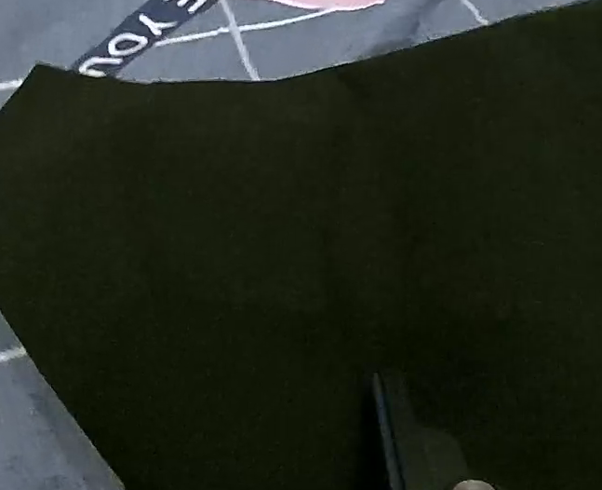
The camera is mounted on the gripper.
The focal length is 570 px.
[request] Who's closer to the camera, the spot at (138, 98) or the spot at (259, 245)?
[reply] the spot at (259, 245)
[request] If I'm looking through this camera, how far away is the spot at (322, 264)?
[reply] approx. 14.0 cm
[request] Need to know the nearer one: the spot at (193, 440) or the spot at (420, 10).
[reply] the spot at (193, 440)
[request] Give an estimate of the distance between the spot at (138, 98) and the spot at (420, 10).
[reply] approx. 14.6 cm
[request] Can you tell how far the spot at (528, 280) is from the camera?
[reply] approx. 14.2 cm
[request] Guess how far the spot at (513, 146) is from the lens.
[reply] approx. 16.2 cm
